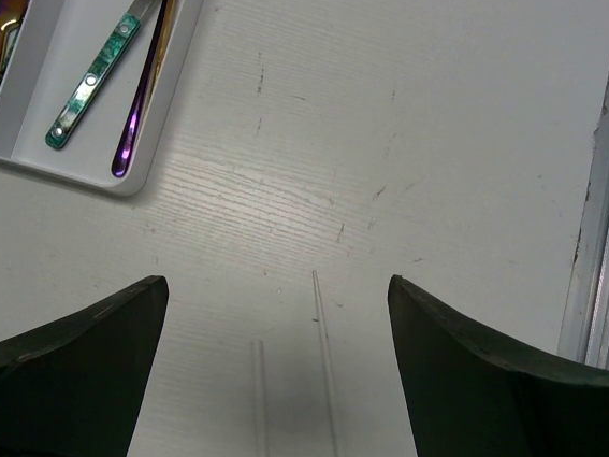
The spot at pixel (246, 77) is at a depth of 33.2 cm.
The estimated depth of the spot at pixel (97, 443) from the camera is 9.7 cm.
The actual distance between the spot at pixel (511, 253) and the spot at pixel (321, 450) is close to 21.1 cm.
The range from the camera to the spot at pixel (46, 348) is 8.1 cm.
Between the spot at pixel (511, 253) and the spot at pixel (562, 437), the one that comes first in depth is the spot at pixel (562, 437).
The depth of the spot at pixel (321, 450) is 30.7 cm.
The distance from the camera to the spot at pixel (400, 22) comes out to 34.7 cm.
